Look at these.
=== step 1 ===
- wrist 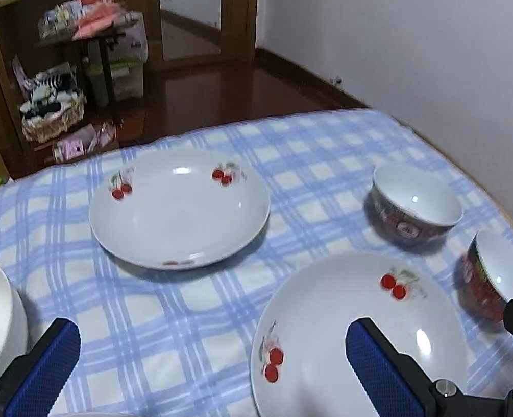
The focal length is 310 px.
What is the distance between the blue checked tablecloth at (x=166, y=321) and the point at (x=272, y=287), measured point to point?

93 mm

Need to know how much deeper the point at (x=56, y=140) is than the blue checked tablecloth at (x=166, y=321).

762 mm

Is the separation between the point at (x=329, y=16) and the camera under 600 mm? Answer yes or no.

no

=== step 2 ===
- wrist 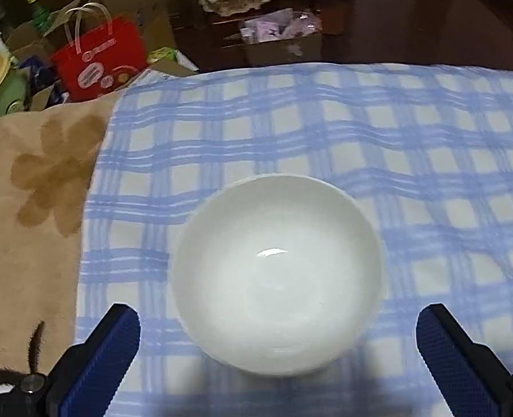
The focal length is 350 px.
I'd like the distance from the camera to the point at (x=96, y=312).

256 mm

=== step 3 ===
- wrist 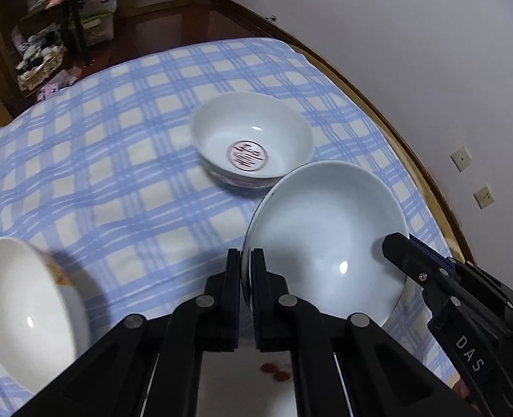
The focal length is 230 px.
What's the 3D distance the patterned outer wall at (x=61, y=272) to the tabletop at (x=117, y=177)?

117 mm

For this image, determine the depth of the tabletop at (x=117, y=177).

206 mm

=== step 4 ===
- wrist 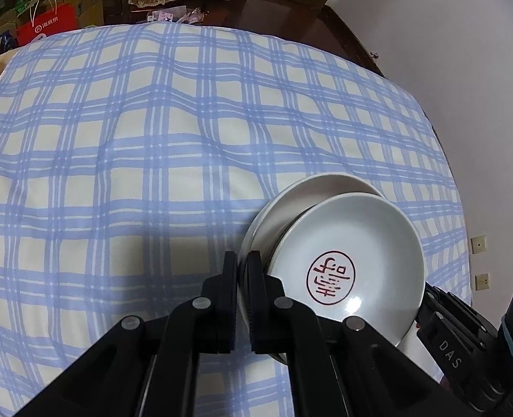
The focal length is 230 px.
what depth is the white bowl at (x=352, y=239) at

156 mm

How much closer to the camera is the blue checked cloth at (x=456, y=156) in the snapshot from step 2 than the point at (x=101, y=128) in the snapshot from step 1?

743 mm

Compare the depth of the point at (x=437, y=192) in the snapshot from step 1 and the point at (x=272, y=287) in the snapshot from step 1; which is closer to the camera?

the point at (x=272, y=287) in the snapshot from step 1

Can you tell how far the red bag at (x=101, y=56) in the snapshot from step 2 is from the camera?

774 mm

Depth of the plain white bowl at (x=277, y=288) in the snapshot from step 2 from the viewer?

264 mm

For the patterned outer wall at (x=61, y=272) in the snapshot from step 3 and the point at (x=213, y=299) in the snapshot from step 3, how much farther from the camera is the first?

45 mm

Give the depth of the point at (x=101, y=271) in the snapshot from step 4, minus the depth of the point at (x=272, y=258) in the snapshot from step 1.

-152 mm

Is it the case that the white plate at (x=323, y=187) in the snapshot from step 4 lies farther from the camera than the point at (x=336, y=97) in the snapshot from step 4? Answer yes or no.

no

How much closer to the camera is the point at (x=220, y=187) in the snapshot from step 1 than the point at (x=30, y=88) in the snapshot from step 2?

347 mm

